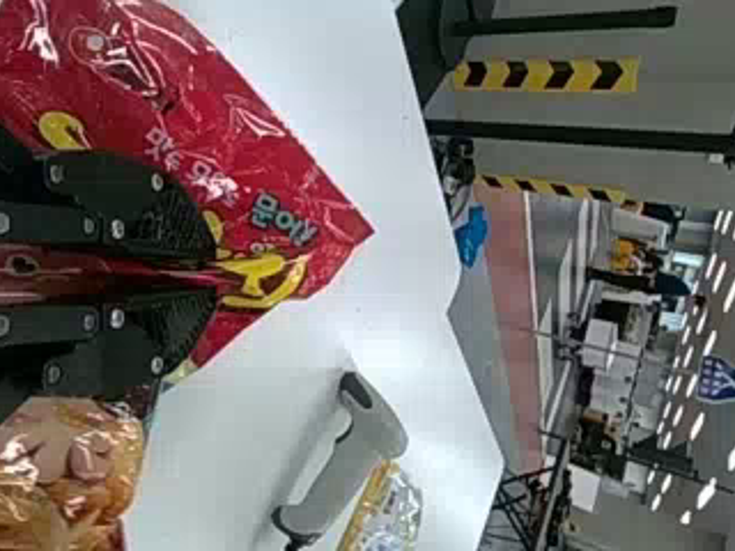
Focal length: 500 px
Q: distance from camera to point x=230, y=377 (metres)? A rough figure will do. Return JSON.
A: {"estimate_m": 0.4}
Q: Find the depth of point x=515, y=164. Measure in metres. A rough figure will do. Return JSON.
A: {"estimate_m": 2.5}
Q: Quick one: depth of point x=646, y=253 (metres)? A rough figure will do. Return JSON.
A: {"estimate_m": 9.0}
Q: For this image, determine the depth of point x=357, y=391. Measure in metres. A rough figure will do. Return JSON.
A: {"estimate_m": 0.5}
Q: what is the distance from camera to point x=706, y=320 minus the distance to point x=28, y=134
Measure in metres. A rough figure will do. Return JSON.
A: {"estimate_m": 9.1}
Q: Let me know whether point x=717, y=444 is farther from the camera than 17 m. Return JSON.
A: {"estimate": false}
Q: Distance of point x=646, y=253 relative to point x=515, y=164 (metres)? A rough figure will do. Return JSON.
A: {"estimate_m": 7.8}
